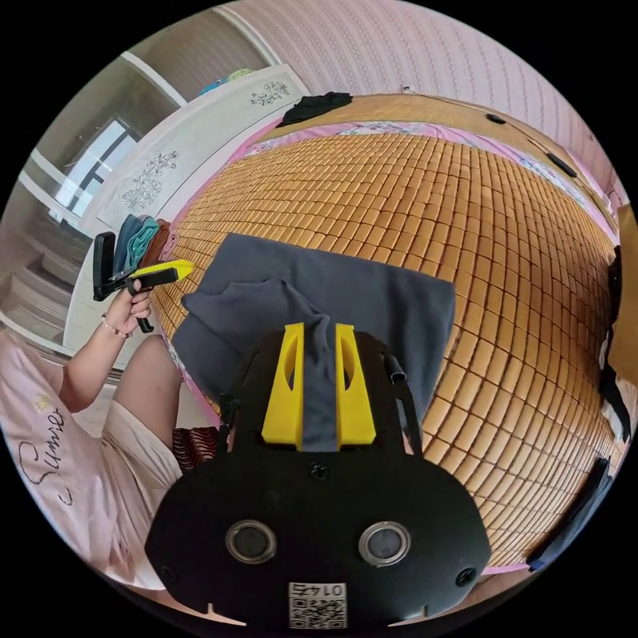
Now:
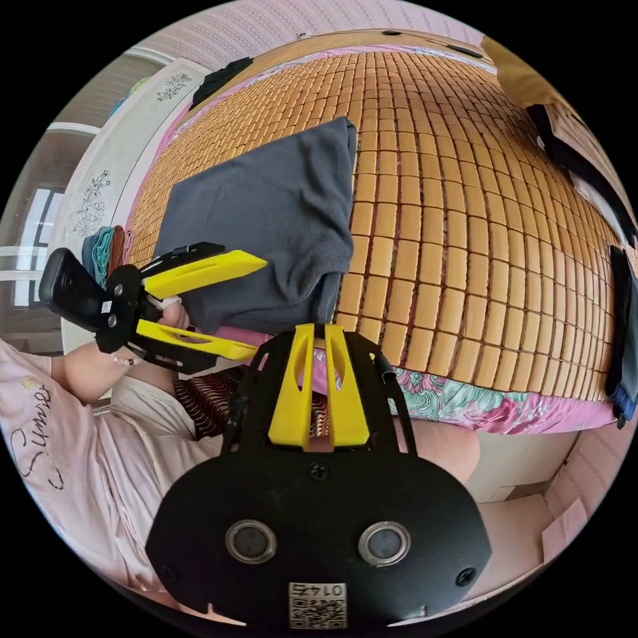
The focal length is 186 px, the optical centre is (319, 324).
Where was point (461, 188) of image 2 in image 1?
[508, 437]
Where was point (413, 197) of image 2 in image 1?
[466, 440]
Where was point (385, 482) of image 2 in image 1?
on the gripper
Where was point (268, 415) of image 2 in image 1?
on the gripper
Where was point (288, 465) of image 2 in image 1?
on the gripper
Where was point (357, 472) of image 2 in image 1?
on the gripper
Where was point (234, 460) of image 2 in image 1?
on the gripper
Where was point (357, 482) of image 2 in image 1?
on the gripper
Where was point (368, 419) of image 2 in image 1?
on the gripper
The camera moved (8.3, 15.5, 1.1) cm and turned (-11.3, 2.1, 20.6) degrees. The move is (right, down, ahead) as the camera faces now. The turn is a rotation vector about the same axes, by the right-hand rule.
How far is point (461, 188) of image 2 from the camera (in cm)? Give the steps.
In image 1: (508, 437)
Lens distortion: too large to triangulate
Depth ≈ 12.3 cm
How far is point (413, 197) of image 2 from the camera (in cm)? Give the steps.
In image 1: (466, 440)
Lens distortion: too large to triangulate
Depth ≈ 14.3 cm
